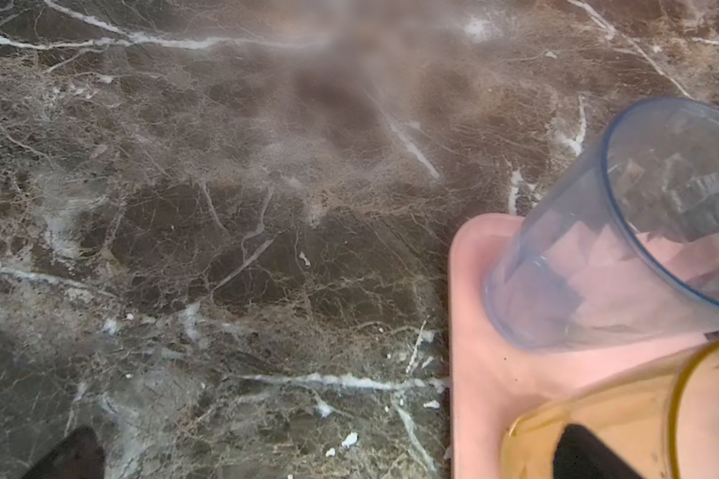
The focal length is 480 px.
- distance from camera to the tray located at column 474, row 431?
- I'd say 260 mm.
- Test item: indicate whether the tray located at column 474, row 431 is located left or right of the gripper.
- Right, I think.
